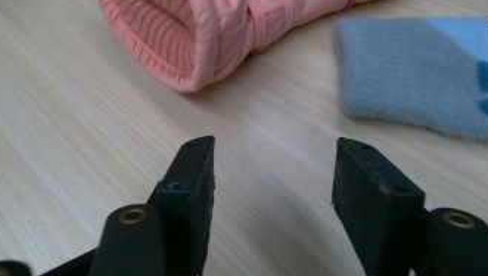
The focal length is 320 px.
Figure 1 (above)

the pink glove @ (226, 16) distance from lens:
11.8 cm
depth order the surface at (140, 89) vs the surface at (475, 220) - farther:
The surface at (140, 89)
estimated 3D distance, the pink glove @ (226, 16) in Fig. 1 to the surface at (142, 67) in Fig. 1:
5.6 cm
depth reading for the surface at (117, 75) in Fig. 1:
16.5 cm
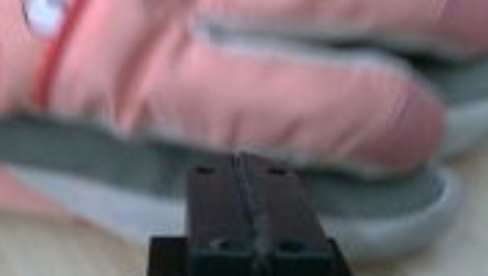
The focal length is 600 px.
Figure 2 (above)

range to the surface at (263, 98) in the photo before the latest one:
15.5 cm
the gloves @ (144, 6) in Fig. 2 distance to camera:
11.6 cm
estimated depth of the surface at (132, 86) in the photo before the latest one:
16.2 cm
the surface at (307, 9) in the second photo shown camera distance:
12.3 cm
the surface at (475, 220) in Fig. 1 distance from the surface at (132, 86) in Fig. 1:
14.8 cm
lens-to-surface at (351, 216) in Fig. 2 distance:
11.8 cm
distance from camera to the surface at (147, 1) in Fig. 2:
11.6 cm
